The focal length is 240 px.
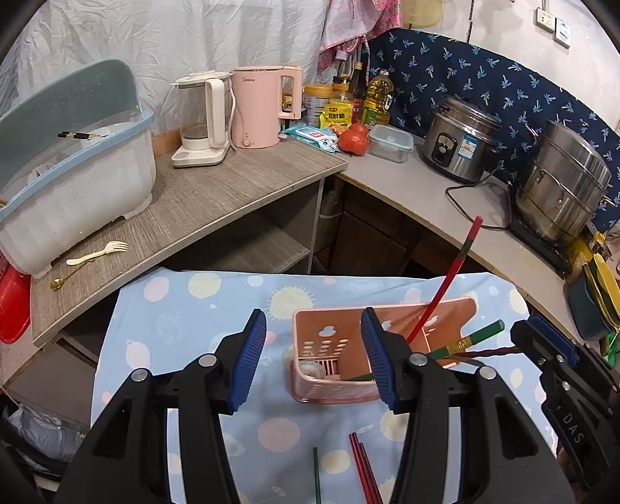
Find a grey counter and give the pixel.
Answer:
(217, 202)

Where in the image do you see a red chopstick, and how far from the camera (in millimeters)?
(450, 276), 189 millimeters

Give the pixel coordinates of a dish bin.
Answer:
(71,182)

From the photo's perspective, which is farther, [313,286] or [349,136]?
[349,136]

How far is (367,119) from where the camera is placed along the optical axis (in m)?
0.812

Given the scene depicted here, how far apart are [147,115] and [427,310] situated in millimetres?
502

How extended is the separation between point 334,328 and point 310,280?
0.162m

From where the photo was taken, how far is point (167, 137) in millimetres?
554

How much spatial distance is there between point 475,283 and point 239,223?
0.797 metres

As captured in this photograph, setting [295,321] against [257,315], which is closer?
[257,315]

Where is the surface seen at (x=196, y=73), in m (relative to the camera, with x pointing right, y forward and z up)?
(-0.287, 0.441, 0.449)

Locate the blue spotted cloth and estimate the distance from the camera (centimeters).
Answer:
(173, 321), 30.2 centimeters

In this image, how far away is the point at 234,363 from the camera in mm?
78

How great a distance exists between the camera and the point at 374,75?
90.1cm

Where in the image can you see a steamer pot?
[561,190]

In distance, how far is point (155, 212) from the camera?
1.303 feet

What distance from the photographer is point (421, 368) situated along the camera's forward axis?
2.75 inches

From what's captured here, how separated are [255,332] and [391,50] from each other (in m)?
1.225

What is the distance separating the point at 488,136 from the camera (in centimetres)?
54.7

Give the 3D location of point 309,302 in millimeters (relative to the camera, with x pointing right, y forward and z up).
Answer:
(-1, 353, -74)

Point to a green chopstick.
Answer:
(316, 475)

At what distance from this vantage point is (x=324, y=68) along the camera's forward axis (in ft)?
2.682

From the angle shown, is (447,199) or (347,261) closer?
(447,199)
